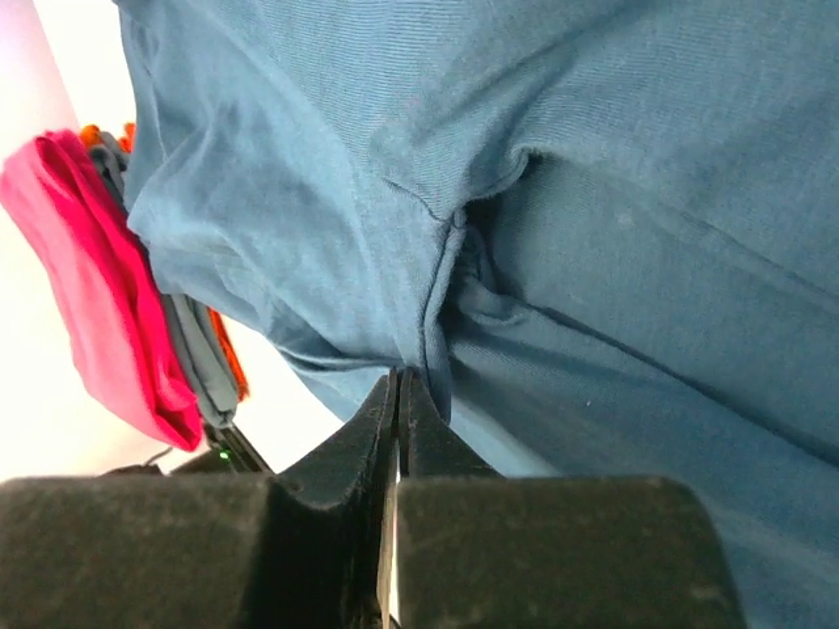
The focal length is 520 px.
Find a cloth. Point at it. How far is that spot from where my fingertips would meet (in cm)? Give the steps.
Where the fingertips would meet: at (402, 385), depth: about 14.9 cm
Cloth: at (54, 195), depth: about 29.4 cm
Ahead = object depth - fingertip depth = 29.4 - 14.9 = 14.5 cm
Right of the fingertips: about -20.7 cm
Down from the fingertips: about -9.0 cm
Distance = sqrt(ahead^2 + right^2 + down^2) = sqrt(14.5^2 + (-20.7)^2 + (-9.0)^2) = 26.8 cm
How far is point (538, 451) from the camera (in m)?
0.134
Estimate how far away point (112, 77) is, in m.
0.356
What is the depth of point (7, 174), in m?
0.333
